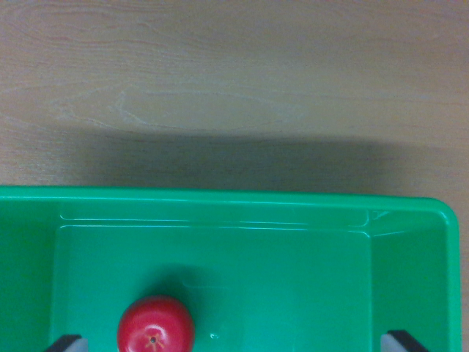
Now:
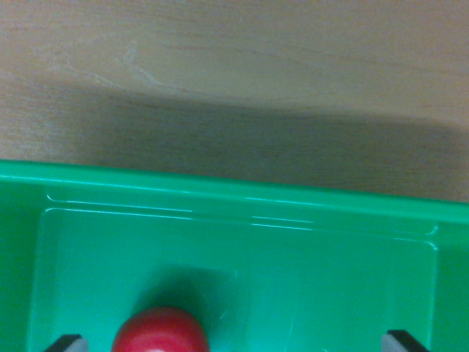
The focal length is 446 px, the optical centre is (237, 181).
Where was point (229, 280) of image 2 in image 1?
[208, 273]
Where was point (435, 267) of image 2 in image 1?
[370, 251]
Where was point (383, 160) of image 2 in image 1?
[323, 170]
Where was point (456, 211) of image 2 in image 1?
[360, 201]
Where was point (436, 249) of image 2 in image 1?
[369, 237]
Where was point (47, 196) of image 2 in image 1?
[61, 216]
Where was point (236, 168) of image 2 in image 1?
[208, 184]
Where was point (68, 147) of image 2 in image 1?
[75, 177]
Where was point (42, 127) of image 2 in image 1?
[54, 162]
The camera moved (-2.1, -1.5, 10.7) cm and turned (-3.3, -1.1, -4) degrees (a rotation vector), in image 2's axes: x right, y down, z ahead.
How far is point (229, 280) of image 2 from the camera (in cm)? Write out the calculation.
In image 1: (208, 273)
Lens distortion: small
Without the rotation = (208, 273) rotated by (3.3, 1.1, 4) degrees = (211, 245)
Parallax in y = 245 - 280 = -35 px
Pixels from centre = 245 - 181 = 64 px
Depth = (focal length * move down - pixels from centre * move ahead) / parallax = (446 * (-1.5) - 64 * 10.7) / (-35) = (-669 - 684.8) / (-35) = -1353.8 / (-35) = 38.7 cm
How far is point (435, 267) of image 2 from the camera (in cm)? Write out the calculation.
In image 1: (370, 251)
Lens distortion: small
Without the rotation = (370, 251) rotated by (3.3, 1.1, 4) degrees = (374, 235)
Parallax in x = 374 - 435 = -61 px
Pixels from centre = 374 - 237 = 137 px
Depth = (focal length * move right - pixels from centre * move ahead) / parallax = (446 * (-2.1) - 137 * 10.7) / (-61) = (-936.6 - 1465.9) / (-61) = -2402.5 / (-61) = 39.4 cm
